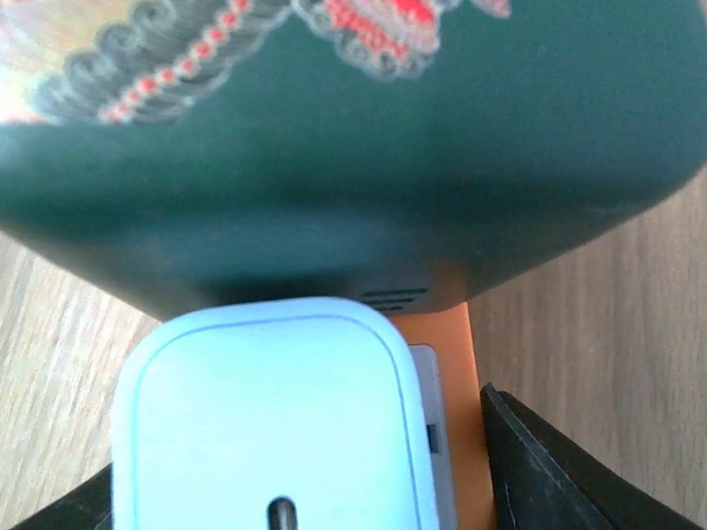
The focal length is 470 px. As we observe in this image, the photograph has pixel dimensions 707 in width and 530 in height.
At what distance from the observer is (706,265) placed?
0.127m

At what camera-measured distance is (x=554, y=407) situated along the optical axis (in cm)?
11.8

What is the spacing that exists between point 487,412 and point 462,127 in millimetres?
73

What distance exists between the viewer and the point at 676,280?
0.412 ft

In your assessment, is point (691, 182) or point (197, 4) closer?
point (197, 4)

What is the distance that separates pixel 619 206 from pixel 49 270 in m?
0.133

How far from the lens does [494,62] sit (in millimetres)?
28

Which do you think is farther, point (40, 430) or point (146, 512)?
point (40, 430)

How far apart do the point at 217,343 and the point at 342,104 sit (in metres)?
0.025

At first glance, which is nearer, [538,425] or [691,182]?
[538,425]

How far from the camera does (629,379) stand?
120 millimetres

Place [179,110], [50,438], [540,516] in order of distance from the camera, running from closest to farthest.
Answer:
[179,110] < [540,516] < [50,438]

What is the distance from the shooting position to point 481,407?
0.293 feet

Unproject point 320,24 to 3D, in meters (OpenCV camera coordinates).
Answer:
(-0.002, -0.014, 0.028)

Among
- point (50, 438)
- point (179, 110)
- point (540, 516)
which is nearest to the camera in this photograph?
point (179, 110)

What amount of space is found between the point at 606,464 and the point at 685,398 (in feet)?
0.090

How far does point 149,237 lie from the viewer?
2.9 centimetres

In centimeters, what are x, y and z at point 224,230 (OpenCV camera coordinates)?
(-0.8, -0.2, 3.0)

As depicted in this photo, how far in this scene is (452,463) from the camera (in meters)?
0.082

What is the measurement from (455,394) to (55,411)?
0.323ft

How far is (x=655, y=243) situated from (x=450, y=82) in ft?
0.415

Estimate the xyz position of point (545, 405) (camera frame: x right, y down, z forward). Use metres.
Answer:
(0.049, 0.036, 0.118)

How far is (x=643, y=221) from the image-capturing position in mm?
128
